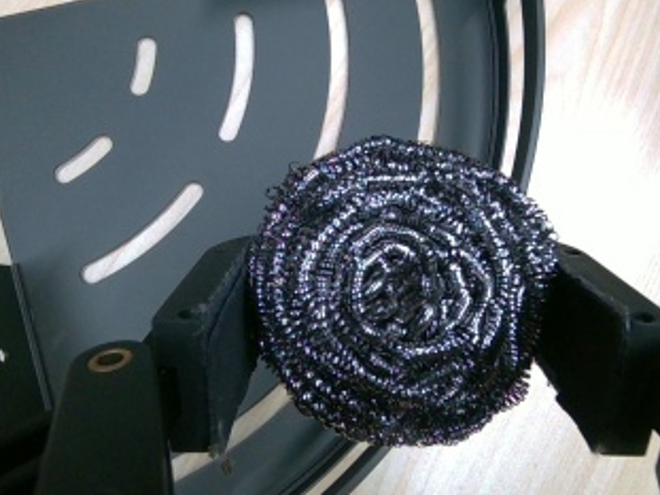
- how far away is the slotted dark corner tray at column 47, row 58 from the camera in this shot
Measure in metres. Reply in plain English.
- Along the camera's viewing axis, the slotted dark corner tray at column 47, row 58 is 0.187 metres out.
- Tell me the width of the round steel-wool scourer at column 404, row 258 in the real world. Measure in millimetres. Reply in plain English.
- The span of the round steel-wool scourer at column 404, row 258 from edge to edge is 54 millimetres.
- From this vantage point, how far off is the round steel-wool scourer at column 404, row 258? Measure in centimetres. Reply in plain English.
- From where the picture was taken, the round steel-wool scourer at column 404, row 258 is about 8.0 centimetres away.
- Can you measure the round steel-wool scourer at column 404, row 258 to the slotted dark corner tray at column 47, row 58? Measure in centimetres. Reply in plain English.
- distance from the round steel-wool scourer at column 404, row 258 to the slotted dark corner tray at column 47, row 58 is roughly 18.7 centimetres
